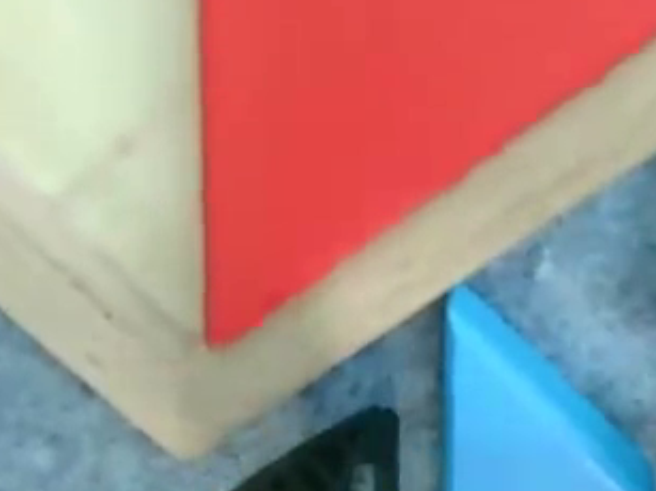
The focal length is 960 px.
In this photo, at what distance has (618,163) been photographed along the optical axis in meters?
0.085

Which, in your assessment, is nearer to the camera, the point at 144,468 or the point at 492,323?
the point at 492,323

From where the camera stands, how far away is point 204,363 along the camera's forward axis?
10.5cm

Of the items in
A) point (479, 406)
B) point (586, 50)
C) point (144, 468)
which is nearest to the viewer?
point (586, 50)

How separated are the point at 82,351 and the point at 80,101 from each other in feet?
0.088

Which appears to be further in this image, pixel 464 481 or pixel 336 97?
pixel 464 481

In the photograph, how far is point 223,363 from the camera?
0.105 meters

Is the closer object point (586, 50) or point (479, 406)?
point (586, 50)

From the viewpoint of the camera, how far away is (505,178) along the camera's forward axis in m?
0.088

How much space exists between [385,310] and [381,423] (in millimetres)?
18

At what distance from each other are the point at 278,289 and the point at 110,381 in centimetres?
2.5

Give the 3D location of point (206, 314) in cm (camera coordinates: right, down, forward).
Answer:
(-1.2, 0.7, 10.1)

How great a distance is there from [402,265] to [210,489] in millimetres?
48

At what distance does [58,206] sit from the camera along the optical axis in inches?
4.17

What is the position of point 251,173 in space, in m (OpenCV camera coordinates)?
(-0.007, -0.007, 0.091)

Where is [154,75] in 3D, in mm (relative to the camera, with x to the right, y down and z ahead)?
(-17, -16, 97)

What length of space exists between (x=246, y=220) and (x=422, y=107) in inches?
0.81

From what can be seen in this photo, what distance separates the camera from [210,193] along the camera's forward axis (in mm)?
93

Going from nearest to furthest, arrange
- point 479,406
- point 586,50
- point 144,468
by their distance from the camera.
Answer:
1. point 586,50
2. point 479,406
3. point 144,468

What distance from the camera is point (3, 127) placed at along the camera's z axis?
0.336ft

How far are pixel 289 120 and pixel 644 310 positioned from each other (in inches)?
1.77

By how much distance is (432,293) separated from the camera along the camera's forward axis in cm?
9.6

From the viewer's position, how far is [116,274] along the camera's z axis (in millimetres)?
108
